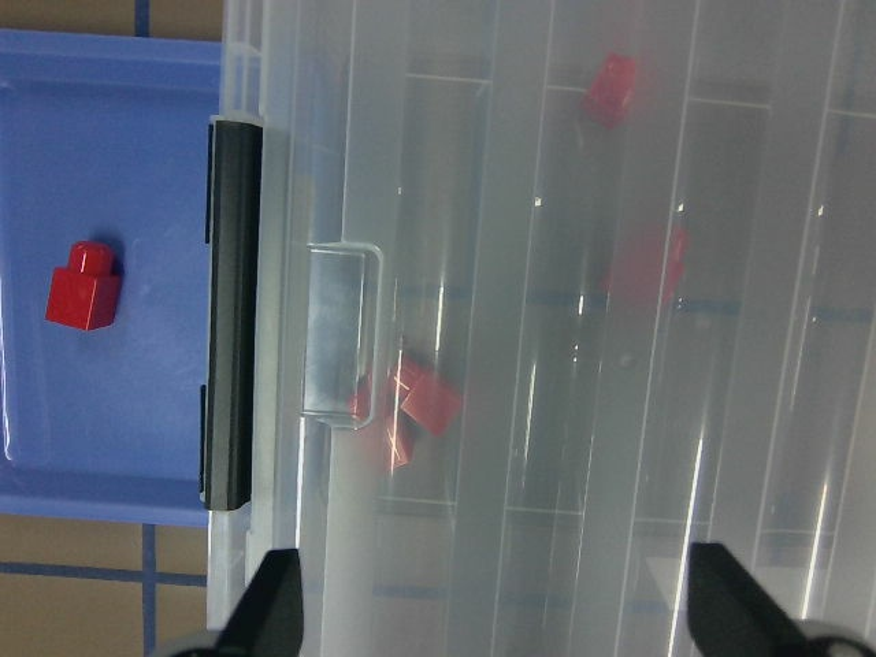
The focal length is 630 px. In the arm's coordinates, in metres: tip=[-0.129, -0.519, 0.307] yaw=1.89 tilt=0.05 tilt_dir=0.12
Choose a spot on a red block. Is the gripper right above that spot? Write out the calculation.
Red block: at (84, 293)
Spot straight below the gripper: (462, 347)
Offset right in the image ≈ -0.257 m
Offset up in the image ≈ 0.045 m
Image right, in the arm's axes = (cos(yaw), sin(yaw)) = (cos(1.89), sin(1.89)) = (-0.314, 0.949)
Image up, in the arm's axes = (-sin(yaw), cos(yaw)) = (-0.949, -0.314)
Move = offset right × image right + offset up × image up = -0.257 × (-0.314, 0.949) + 0.045 × (-0.949, -0.314) = (0.038, -0.258) m
New position = tip + move = (-0.129, -0.519) + (0.038, -0.258) = (-0.091, -0.777) m
Length of the move = √(0.038² + (-0.258)²) = 0.261 m
Lined up (within 0.02 m)? 0.261 ≥ 0.02, so no
